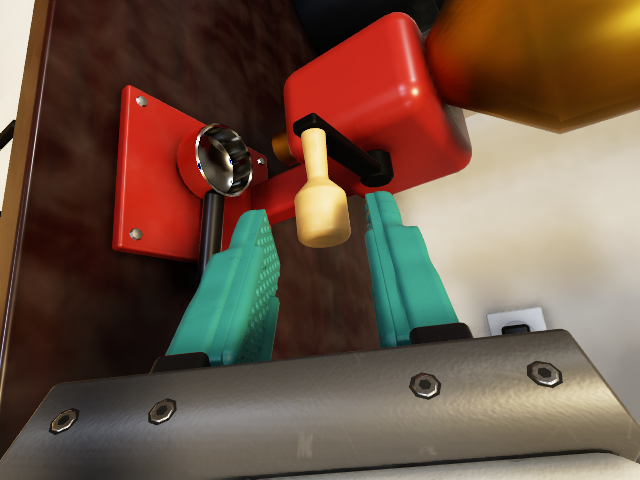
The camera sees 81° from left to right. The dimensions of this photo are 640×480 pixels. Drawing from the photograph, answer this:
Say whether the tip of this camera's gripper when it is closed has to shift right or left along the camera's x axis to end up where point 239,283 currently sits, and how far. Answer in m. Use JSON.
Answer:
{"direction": "left", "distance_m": 0.023}

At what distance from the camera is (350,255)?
0.568m

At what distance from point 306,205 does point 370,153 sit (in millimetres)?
90

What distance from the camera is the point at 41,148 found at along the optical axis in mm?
250

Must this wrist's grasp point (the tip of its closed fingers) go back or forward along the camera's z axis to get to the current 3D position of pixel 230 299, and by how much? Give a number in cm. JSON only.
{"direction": "back", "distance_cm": 5.1}

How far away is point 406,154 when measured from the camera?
0.825 feet

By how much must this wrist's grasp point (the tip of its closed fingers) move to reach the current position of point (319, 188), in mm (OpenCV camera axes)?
(0, -19, 9)

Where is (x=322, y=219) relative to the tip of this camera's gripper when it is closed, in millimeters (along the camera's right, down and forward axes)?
(1, -5, 5)

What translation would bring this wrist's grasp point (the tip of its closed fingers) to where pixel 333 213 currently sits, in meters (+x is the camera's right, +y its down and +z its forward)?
(0.006, -0.008, 0.007)

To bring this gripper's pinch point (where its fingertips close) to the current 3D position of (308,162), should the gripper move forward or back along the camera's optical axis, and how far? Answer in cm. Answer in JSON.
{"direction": "forward", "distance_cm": 2.2}

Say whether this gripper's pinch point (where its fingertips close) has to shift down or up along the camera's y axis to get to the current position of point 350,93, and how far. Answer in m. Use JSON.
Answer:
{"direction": "up", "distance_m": 0.082}

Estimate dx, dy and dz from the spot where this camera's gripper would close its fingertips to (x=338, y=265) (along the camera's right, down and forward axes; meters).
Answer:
(0.026, 0.040, 0.378)

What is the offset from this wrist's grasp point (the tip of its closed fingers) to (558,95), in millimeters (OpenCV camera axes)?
(108, -62, 16)

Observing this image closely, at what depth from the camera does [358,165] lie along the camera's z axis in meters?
0.219

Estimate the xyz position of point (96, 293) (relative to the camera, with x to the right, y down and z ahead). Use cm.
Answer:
(-15.2, 3.6, 25.5)

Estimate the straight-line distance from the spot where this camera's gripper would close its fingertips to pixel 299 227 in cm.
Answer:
1.4

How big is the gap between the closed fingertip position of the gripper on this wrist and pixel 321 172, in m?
0.034

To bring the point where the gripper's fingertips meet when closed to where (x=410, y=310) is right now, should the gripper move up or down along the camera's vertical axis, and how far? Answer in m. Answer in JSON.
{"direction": "down", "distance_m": 0.020}
